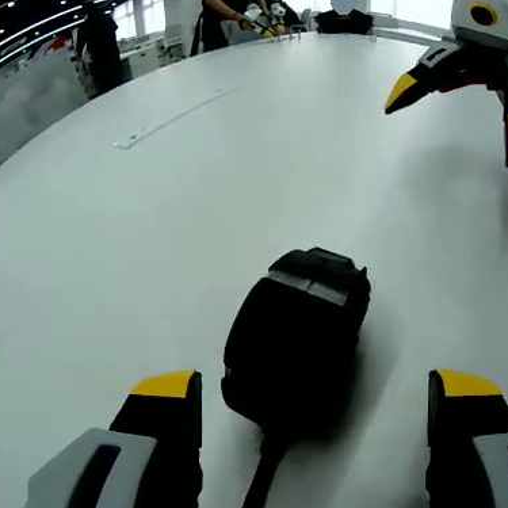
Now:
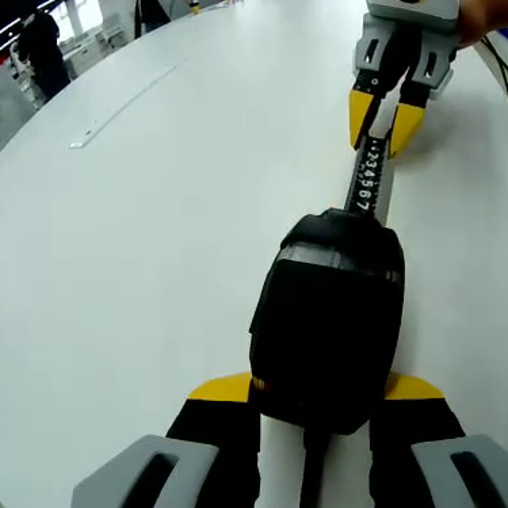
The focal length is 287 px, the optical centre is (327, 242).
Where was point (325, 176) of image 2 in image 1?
[342, 217]
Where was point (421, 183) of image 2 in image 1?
[427, 232]
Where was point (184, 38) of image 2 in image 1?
[239, 64]
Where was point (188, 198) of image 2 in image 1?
[214, 213]
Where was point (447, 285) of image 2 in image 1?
[431, 331]
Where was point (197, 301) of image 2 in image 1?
[200, 301]
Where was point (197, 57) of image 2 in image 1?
[247, 86]
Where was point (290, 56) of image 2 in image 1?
[333, 101]
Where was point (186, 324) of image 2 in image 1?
[186, 318]
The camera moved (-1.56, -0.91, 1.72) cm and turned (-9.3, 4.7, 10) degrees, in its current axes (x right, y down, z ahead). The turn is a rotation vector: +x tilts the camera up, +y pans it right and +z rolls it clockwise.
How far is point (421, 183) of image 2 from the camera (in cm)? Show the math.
Match in image 1: (427, 232)
Lens distortion: too large to triangulate
Depth by eye ≈ 21.8 cm
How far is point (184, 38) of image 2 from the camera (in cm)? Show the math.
Match in image 1: (239, 64)
Lens distortion: too large to triangulate
Depth by eye ≈ 56.7 cm
